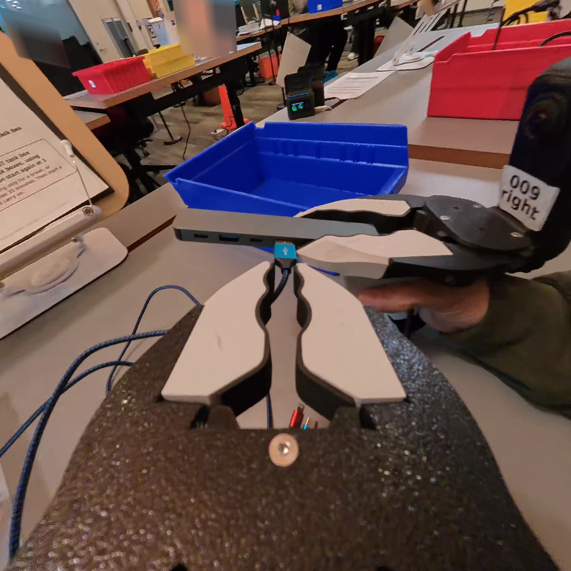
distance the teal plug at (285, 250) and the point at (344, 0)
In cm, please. 386.2cm
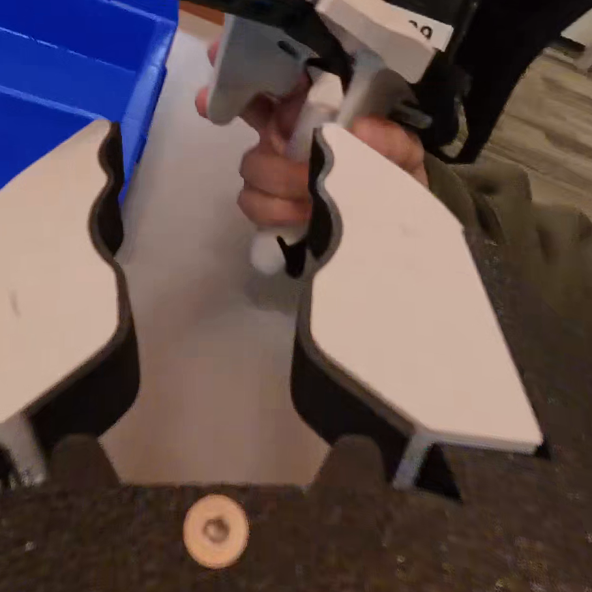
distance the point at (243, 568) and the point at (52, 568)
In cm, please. 1.7cm
